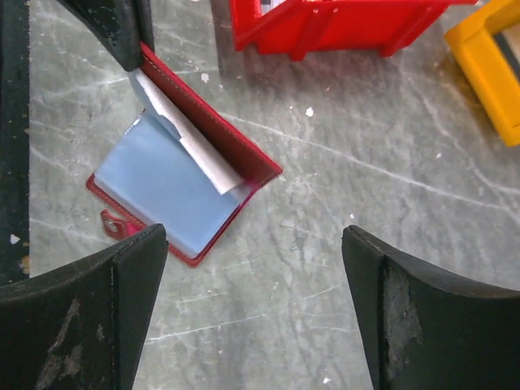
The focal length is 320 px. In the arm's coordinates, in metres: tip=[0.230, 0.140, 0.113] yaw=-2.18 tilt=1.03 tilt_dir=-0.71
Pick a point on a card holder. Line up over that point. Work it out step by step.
Card holder: at (175, 195)
Where the gripper would land: (238, 232)
Gap right in the picture: about -0.047 m
Gap up in the picture: about 0.025 m
Picture right, in the arm's axes = (cos(yaw), sin(yaw)) = (cos(-2.18), sin(-2.18)) = (-0.572, -0.820)
Picture up, in the arm's axes = (-sin(yaw), cos(yaw)) = (0.820, -0.572)
Move = gap right * picture right + gap up * picture up = -0.047 * (-0.572, -0.820) + 0.025 * (0.820, -0.572) = (0.047, 0.024) m
New position = tip + move = (0.230, 0.140) + (0.047, 0.024) = (0.277, 0.164) m
Length of the move = sqrt(0.047^2 + 0.024^2) = 0.053 m
Lined up already (within 0.02 m)? 0.053 >= 0.02, so no
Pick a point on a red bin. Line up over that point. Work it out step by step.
Red bin: at (298, 28)
Where the gripper would land: (238, 232)
Gap right in the picture: about 0.038 m
Gap up in the picture: about 0.151 m
Picture right, in the arm's axes = (cos(yaw), sin(yaw)) = (cos(-2.18), sin(-2.18)) = (-0.572, -0.820)
Picture up, in the arm's axes = (-sin(yaw), cos(yaw)) = (0.820, -0.572)
Move = gap right * picture right + gap up * picture up = 0.038 * (-0.572, -0.820) + 0.151 * (0.820, -0.572) = (0.102, -0.118) m
New position = tip + move = (0.230, 0.140) + (0.102, -0.118) = (0.332, 0.022) m
Length of the move = sqrt(0.102^2 + (-0.118)^2) = 0.156 m
Lined up already (within 0.02 m)? 0.156 >= 0.02, so no
